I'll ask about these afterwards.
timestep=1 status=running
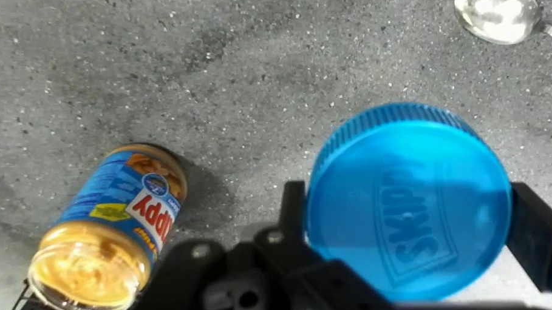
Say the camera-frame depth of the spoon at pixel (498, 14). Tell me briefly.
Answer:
Around 0.29 meters.
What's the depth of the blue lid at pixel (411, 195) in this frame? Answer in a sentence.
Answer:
It's roughly 0.15 meters from the lens.
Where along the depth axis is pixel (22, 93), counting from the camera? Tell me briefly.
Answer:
Estimated at 0.37 meters.
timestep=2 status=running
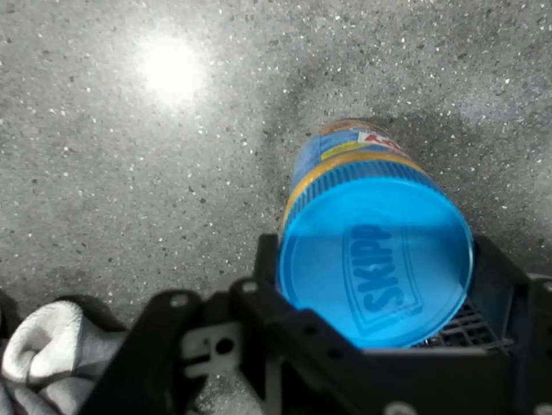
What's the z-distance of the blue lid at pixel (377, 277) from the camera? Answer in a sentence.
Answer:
The depth is 0.16 meters.
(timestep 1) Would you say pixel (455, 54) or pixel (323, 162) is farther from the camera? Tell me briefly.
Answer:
pixel (455, 54)
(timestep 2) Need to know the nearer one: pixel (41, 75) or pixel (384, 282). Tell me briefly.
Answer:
Pixel (384, 282), it seems.
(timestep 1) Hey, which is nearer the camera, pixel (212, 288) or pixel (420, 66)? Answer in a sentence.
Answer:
Pixel (212, 288) sits closer.
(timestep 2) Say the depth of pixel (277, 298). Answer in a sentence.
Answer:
I'd say 0.11 meters.
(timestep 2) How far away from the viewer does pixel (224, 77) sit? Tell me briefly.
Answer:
Around 0.27 meters.
